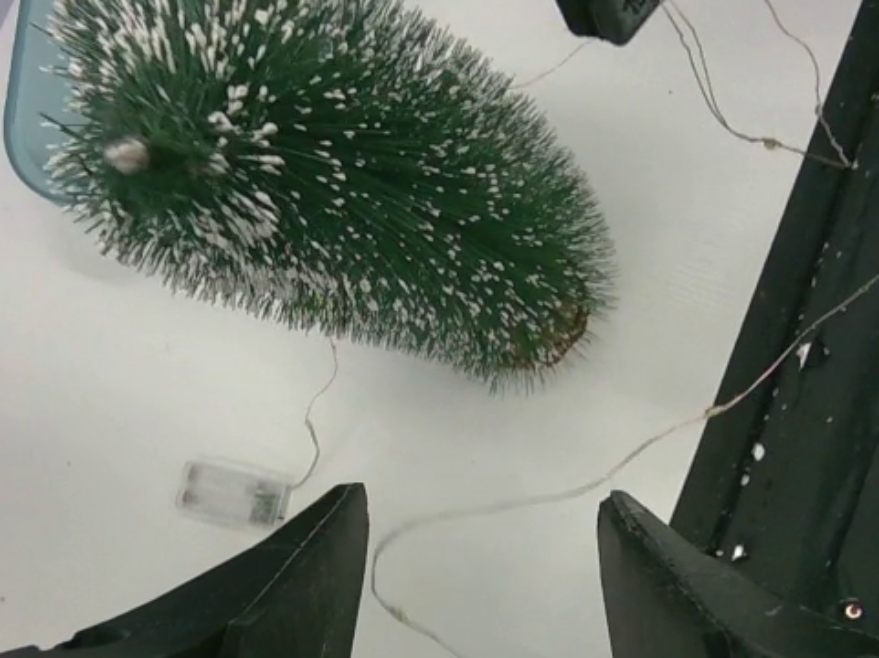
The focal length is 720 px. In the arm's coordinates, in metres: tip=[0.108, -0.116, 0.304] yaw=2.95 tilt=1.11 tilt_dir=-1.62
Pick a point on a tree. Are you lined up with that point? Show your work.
Tree: at (287, 147)
Going straight down, the gripper lands at: (619, 552)
Error right in the image ≈ -0.024 m
Error up in the image ≈ 0.064 m
Image right, in the arm's axes = (cos(yaw), sin(yaw)) = (cos(2.95), sin(2.95)) = (-0.982, 0.190)
Image up, in the arm's axes = (-sin(yaw), cos(yaw)) = (-0.190, -0.982)
Move = error right × image right + error up × image up = -0.024 × (-0.982, 0.190) + 0.064 × (-0.190, -0.982) = (0.011, -0.067) m
Goal = tip + move = (0.108, -0.116) + (0.011, -0.067) = (0.119, -0.183) m
Length of the move = √(0.011² + (-0.067)²) = 0.068 m
Lined up (within 0.02 m)? 0.068 ≥ 0.02, so no
